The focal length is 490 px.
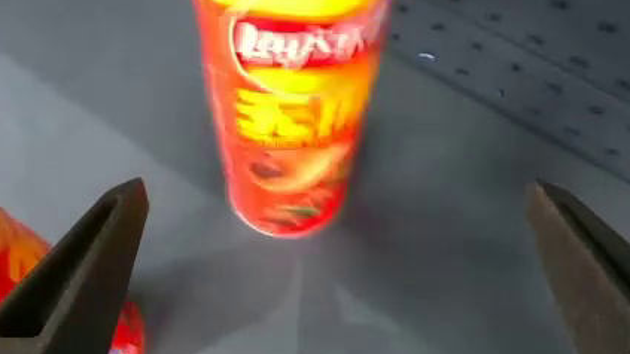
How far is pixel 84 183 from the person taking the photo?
274mm

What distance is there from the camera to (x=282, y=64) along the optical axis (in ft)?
0.43

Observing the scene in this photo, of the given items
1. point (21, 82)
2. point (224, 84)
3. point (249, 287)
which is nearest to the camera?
point (224, 84)

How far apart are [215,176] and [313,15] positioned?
0.18 meters

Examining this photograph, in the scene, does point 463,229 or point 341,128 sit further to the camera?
point 463,229

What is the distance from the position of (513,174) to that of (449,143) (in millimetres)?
42

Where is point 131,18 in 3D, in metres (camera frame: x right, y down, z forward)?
(-0.125, -0.107, 0.334)

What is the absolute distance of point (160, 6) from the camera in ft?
1.11

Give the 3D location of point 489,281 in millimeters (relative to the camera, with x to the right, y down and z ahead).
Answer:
(93, 57, 263)

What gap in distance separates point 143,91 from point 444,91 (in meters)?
0.19

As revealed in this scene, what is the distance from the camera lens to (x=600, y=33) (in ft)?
0.82

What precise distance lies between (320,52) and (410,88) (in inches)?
7.87

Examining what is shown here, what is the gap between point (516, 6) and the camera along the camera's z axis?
264 mm

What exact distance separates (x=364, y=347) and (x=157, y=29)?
0.24m

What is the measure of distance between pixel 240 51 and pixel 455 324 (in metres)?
0.19

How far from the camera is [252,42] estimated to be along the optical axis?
0.414ft

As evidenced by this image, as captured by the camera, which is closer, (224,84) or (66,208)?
(224,84)

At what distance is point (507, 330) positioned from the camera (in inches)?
9.90

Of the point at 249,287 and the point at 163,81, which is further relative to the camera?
the point at 163,81

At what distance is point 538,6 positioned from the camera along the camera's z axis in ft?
0.84

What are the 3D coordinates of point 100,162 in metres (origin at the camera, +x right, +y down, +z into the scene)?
(-0.126, -0.008, 0.281)

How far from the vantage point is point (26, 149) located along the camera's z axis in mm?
283

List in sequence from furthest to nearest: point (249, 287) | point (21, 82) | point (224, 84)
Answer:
point (21, 82) → point (249, 287) → point (224, 84)
